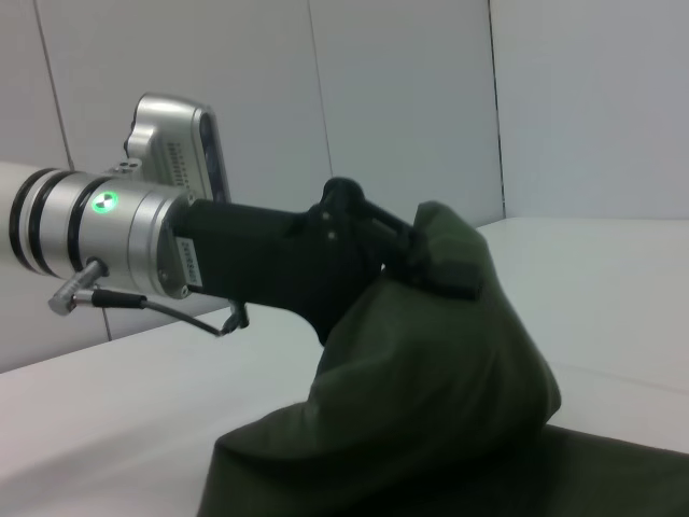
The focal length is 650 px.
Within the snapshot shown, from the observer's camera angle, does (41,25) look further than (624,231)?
No

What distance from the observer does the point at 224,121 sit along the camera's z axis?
2.959ft

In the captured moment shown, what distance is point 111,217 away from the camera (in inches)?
14.52

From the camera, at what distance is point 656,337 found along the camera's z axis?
1.879ft

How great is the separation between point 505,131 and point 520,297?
580 millimetres

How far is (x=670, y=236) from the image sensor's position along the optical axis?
95.0 cm

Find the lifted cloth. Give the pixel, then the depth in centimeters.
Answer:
(431,367), 33.4 centimeters

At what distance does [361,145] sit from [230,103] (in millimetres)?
240

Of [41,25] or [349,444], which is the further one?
[41,25]

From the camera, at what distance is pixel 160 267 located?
0.367 metres

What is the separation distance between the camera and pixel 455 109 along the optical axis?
3.887 feet

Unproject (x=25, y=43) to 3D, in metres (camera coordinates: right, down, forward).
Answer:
(-0.366, -0.243, 0.740)

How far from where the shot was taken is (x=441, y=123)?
3.830 ft

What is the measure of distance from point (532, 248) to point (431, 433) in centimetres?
69.9

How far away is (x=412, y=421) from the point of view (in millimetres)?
341

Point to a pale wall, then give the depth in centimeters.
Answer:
(409, 87), 111.0 centimeters

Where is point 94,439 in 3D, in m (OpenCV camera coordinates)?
(-0.208, 0.147, 0.534)

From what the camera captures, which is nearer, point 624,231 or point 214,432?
point 214,432

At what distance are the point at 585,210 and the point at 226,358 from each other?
75.1cm
